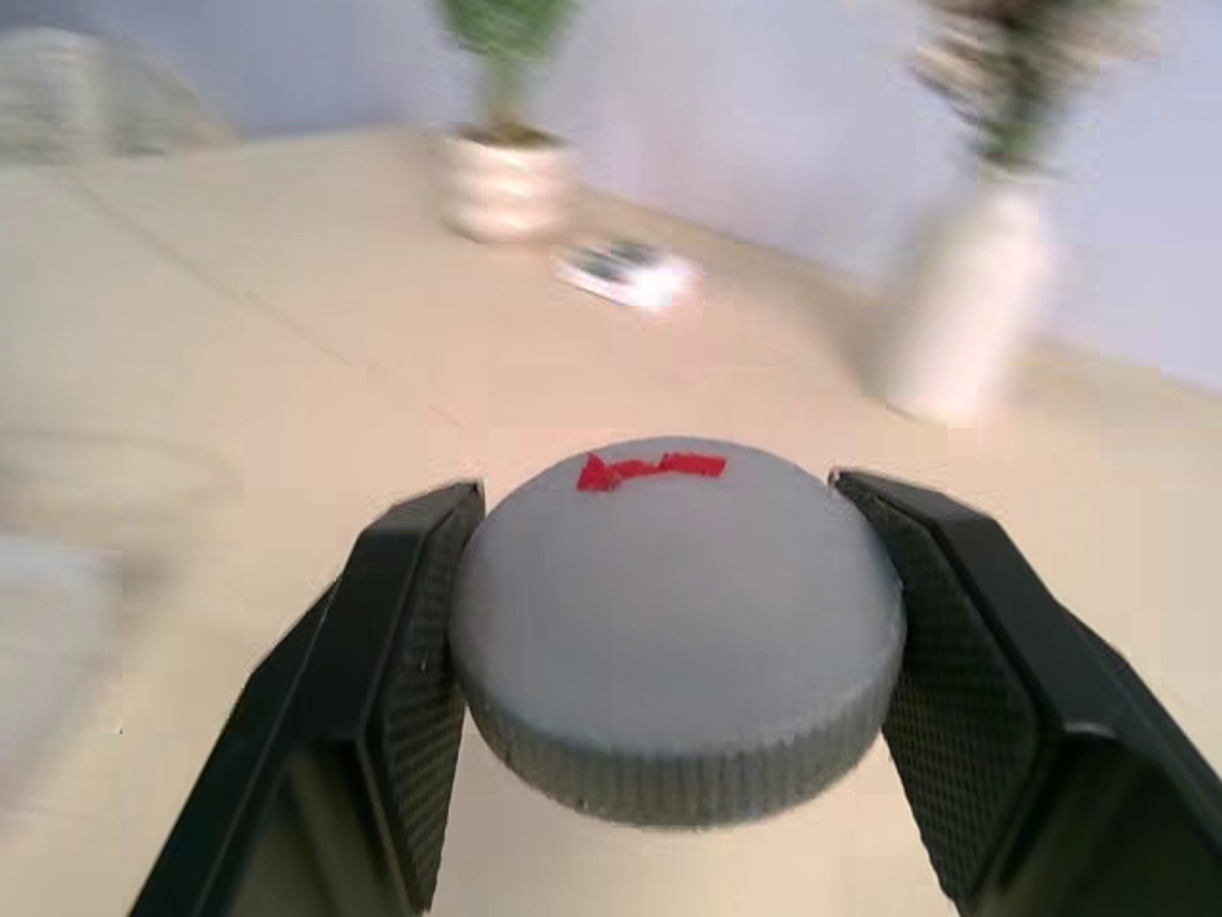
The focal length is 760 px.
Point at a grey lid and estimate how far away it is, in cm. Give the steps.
Position in the image: (680, 621)
Opposite edges: (457, 598), (899, 668)
Size in pixels = √((899 − 457)² + (668 − 598)²) = 448 px
Actual size ≈ 4.5 cm
Depth = focal length × actual size ÷ size in pixels = 760 × 4.5 ÷ 448 = 7.6 cm
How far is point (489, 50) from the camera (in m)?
0.57
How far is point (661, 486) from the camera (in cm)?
8.9
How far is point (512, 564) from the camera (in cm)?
8.2
